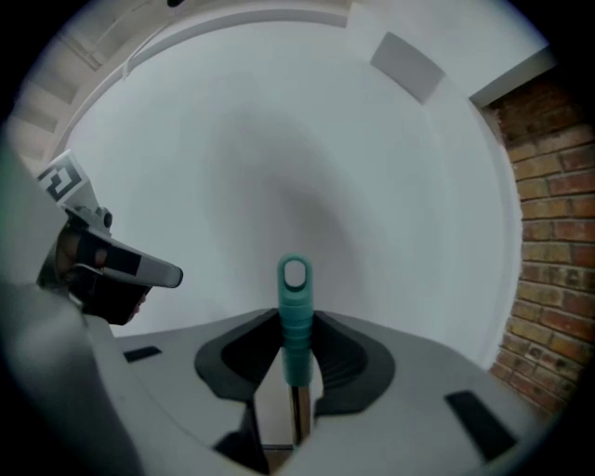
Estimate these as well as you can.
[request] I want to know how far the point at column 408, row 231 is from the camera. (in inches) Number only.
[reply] 10.4
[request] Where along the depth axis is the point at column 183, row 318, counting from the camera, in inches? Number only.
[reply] 9.3
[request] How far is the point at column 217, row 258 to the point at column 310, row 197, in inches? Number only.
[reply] 8.1
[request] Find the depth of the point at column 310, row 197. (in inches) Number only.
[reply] 9.8
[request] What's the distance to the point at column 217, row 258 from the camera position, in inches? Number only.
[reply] 9.4
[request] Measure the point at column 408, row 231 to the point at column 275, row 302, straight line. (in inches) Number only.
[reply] 12.5
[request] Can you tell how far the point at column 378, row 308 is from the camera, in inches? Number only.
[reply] 10.3
